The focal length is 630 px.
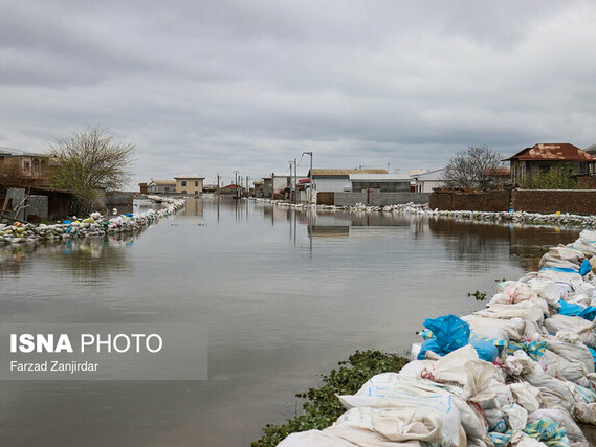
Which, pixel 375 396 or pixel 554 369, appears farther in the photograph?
pixel 554 369

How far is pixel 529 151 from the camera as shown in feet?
187

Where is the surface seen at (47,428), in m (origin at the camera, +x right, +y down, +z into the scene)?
(-1.79, 1.47, 4.51)

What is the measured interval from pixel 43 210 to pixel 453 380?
78.7 feet

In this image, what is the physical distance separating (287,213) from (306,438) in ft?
147

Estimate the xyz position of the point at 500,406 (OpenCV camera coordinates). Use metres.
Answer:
(1.39, 1.26, 4.27)

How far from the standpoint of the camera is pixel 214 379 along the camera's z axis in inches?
221

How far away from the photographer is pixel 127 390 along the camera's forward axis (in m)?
5.27

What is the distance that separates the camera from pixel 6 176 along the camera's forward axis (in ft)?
104

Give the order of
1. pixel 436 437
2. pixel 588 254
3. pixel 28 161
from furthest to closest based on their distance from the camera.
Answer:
pixel 28 161, pixel 588 254, pixel 436 437

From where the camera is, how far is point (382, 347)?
6.71m

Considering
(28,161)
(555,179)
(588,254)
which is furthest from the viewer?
(28,161)

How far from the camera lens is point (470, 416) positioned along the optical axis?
3886mm

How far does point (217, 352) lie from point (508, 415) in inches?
126

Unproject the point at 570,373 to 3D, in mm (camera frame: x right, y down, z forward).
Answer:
(2357, 1296, 5377)

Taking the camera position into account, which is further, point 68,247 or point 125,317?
point 68,247

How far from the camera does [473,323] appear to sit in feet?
20.1

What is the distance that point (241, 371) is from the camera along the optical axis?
585 centimetres

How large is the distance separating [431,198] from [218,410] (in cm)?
4875

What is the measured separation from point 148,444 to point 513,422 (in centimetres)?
248

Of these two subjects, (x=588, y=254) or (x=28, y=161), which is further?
(x=28, y=161)

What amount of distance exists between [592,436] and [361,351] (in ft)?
8.23

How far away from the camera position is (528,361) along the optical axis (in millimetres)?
5054
